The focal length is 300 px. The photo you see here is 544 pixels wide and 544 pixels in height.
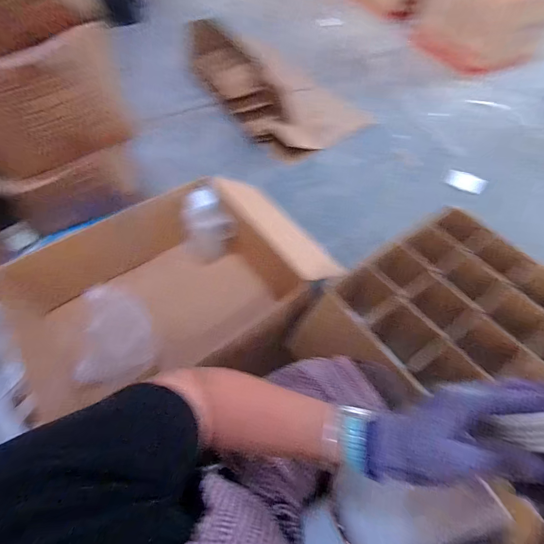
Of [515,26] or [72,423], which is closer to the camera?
[72,423]

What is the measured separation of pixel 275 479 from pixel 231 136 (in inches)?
56.09

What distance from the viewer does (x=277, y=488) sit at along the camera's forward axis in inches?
16.00

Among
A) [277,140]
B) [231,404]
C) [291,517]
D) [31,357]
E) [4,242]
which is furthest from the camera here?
[277,140]

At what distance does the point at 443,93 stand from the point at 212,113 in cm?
158.6

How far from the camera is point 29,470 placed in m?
0.207

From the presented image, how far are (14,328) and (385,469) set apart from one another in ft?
3.161

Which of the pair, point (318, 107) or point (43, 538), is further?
point (318, 107)

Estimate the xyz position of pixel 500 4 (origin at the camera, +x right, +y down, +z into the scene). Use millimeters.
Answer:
(1357, -1584, 1773)

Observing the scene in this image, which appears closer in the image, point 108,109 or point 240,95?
point 108,109

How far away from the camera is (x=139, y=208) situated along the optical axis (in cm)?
101.7

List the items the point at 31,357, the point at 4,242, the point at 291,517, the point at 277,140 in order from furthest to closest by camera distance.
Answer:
1. the point at 277,140
2. the point at 4,242
3. the point at 31,357
4. the point at 291,517

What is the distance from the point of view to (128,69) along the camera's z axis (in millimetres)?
1722

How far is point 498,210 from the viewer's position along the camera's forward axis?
1748 mm

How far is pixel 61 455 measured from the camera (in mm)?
228

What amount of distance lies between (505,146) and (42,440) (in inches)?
86.45

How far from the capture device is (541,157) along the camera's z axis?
152.1cm

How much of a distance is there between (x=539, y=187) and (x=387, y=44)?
1.538 meters

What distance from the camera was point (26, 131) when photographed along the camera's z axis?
83.0 cm

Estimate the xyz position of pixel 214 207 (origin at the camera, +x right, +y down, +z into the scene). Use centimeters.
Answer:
(-20.2, -22.9, 105.4)

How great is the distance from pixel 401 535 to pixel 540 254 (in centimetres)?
204.3

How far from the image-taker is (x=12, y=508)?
0.201 meters

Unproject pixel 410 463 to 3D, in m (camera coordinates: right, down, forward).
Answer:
(0.118, 0.163, 0.255)
